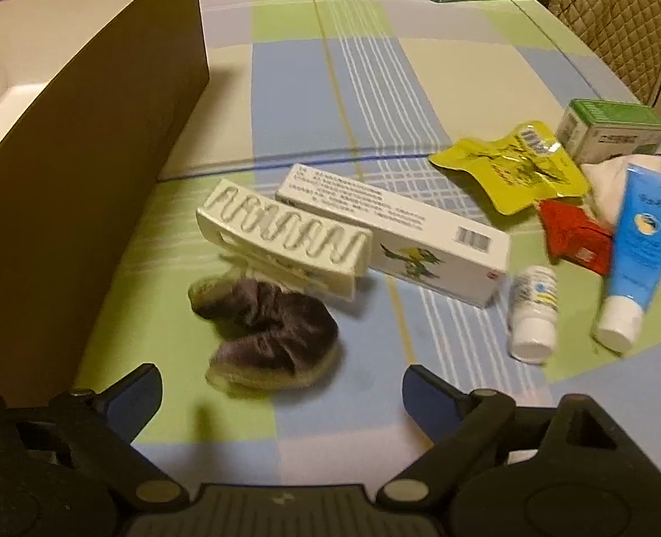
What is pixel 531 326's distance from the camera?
19.8 centimetres

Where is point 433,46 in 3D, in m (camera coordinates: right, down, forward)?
(0.109, -0.223, 0.380)

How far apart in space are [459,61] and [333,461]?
370 mm

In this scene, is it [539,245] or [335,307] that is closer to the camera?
[335,307]

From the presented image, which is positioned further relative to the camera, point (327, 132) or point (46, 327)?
point (327, 132)

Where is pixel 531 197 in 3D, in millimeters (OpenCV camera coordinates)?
(133, -46, 254)

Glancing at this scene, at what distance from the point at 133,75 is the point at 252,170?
0.102 metres

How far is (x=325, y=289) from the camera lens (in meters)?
0.201

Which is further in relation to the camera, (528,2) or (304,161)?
(528,2)

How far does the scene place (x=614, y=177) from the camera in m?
0.263

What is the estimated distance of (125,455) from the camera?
0.066 metres

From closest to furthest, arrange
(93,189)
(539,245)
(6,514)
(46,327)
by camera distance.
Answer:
(6,514) < (46,327) < (93,189) < (539,245)

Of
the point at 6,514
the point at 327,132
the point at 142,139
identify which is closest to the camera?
the point at 6,514

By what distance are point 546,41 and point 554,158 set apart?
26.0 centimetres

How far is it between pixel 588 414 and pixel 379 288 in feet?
0.520

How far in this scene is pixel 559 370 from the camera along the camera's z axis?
0.210 meters

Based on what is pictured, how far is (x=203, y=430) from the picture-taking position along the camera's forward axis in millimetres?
183

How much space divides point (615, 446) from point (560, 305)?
187mm

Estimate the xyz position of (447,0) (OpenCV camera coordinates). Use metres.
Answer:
(0.159, -0.340, 0.450)

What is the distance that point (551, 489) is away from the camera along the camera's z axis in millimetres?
55

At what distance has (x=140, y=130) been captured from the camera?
0.226m

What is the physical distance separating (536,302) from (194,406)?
18.0cm

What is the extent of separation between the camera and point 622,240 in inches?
8.98
